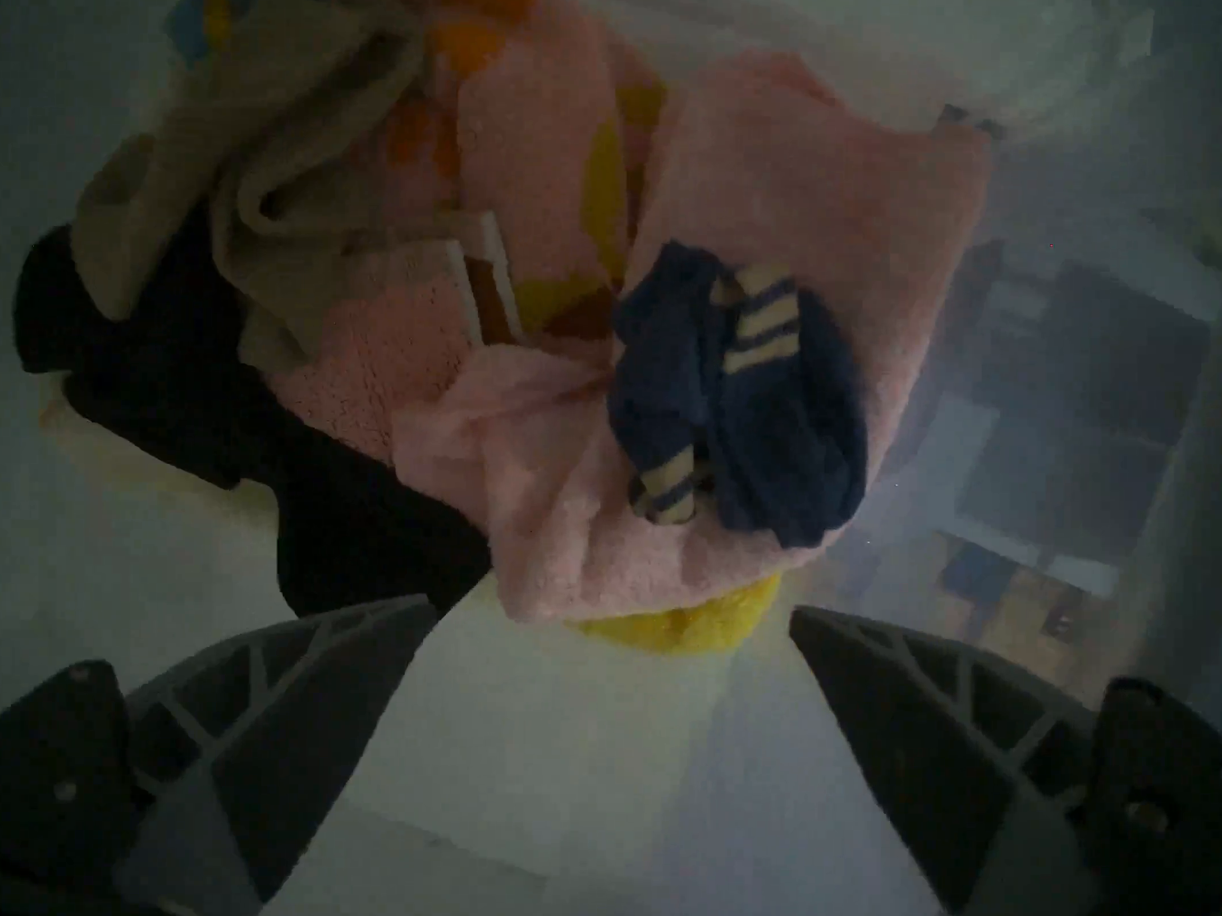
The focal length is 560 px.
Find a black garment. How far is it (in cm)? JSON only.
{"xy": [202, 393], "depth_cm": 18.8}
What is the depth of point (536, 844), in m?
0.325
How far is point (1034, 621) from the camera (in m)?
0.257
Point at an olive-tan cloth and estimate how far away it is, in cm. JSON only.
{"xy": [263, 123], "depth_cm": 15.9}
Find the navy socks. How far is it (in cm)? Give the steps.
Pixel: (739, 393)
Opposite edges: (718, 517), (765, 266)
Size in pixels = sqrt((765 - 718)^2 + (517 - 266)^2) = 255 px
Real size ≈ 7.9 cm
Distance = focal length * real size / size in pixels = 560 * 7.9 / 255 = 17.3 cm
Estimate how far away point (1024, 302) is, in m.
0.231
